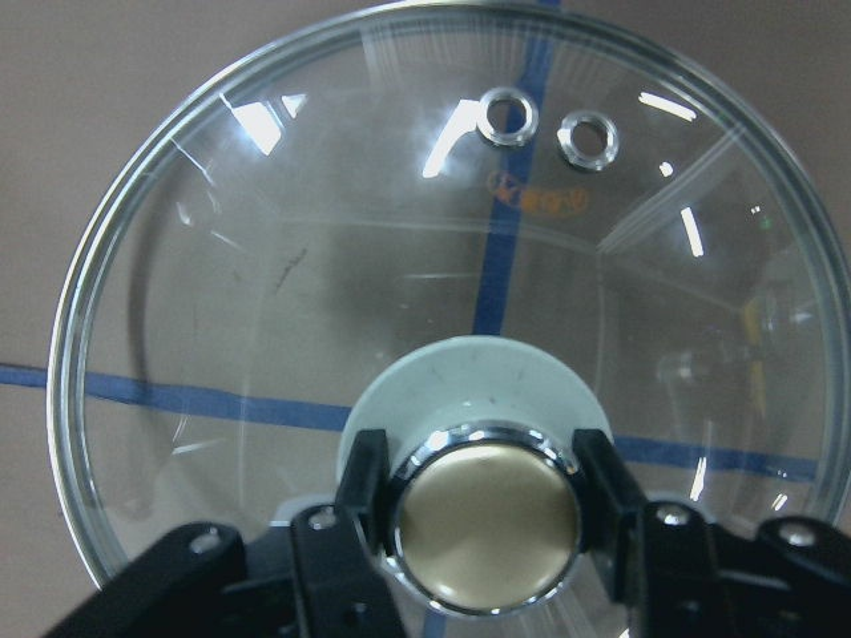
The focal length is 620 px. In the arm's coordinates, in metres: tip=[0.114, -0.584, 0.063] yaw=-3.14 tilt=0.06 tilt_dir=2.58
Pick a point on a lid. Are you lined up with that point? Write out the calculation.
Lid: at (406, 178)
Going straight down, the gripper lands at: (481, 467)
Offset right in the picture ~ -0.018 m
Offset up in the picture ~ 0.071 m
Picture right, in the arm's axes = (cos(yaw), sin(yaw)) = (cos(-3.14), sin(-3.14)) = (-1.000, -0.002)
Picture up, in the arm's axes = (-sin(yaw), cos(yaw)) = (0.002, -1.000)
Move = offset right * picture right + offset up * picture up = -0.018 * (-1.000, -0.002) + 0.071 * (0.002, -1.000) = (0.018, -0.071) m
Target = tip + move = (0.114, -0.584) + (0.018, -0.071) = (0.132, -0.655) m
Length of the move = sqrt(0.018**2 + (-0.071)**2) = 0.073 m
Lined up (within 0.02 m)? 0.073 >= 0.02, so no
